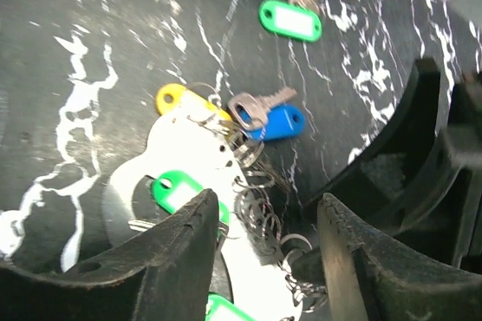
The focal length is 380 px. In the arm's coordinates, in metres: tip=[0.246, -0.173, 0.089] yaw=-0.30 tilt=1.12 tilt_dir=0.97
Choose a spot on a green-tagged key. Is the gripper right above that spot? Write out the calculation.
Green-tagged key: pixel (175, 188)
Where the gripper would land: (196, 204)
Offset right in the picture ≈ -0.014 m
Offset up in the picture ≈ 0.008 m
Picture right, in the arm's axes = (cos(yaw), sin(yaw)) = (cos(-0.30), sin(-0.30)) = (0.955, -0.296)
Picture up, in the arm's axes = (-sin(yaw), cos(yaw)) = (0.296, 0.955)
Move = offset right · picture right + offset up · picture up = -0.014 · (0.955, -0.296) + 0.008 · (0.296, 0.955) = (-0.011, 0.012) m
Target = tip + move = (0.246, -0.173) + (-0.011, 0.012) = (0.235, -0.161) m
Length of the move = √((-0.011)² + 0.012²) = 0.016 m
Lined up (within 0.02 m)? 0.016 < 0.02, so yes
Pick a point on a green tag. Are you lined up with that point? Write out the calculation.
Green tag: pixel (293, 22)
Where the gripper would land: (196, 204)
Offset right in the picture ≈ 0.063 m
Offset up in the picture ≈ 0.125 m
Picture right, in the arm's axes = (cos(yaw), sin(yaw)) = (cos(-0.30), sin(-0.30)) = (0.955, -0.296)
Picture up, in the arm's axes = (-sin(yaw), cos(yaw)) = (0.296, 0.955)
Move = offset right · picture right + offset up · picture up = 0.063 · (0.955, -0.296) + 0.125 · (0.296, 0.955) = (0.097, 0.101) m
Target = tip + move = (0.246, -0.173) + (0.097, 0.101) = (0.343, -0.072) m
Length of the move = √(0.097² + 0.101²) = 0.140 m
Lined up (within 0.02 m)? 0.140 ≥ 0.02, so no
